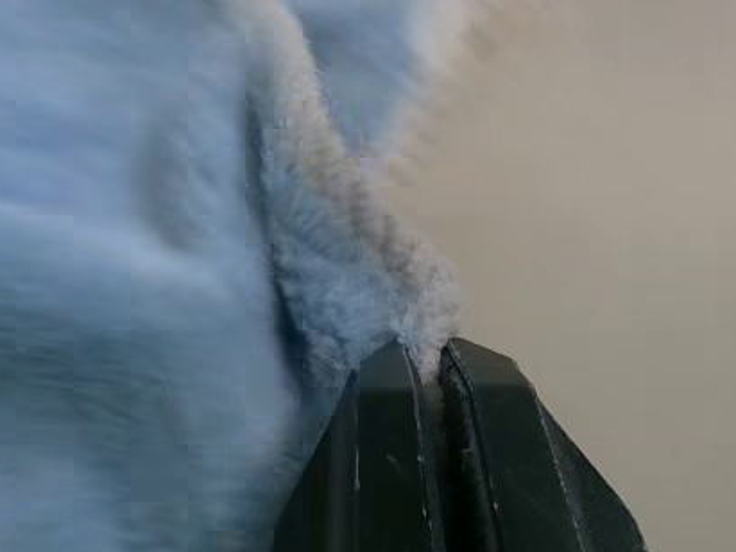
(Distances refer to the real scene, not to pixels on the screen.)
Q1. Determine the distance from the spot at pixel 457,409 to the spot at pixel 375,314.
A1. 2.4 cm.

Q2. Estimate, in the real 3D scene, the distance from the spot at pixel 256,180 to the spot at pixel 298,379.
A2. 3.4 cm.

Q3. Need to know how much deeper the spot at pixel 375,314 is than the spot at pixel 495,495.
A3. 3.2 cm.

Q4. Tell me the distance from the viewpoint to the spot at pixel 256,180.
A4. 11.1 cm.

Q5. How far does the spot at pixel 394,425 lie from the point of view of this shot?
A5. 7.1 cm.

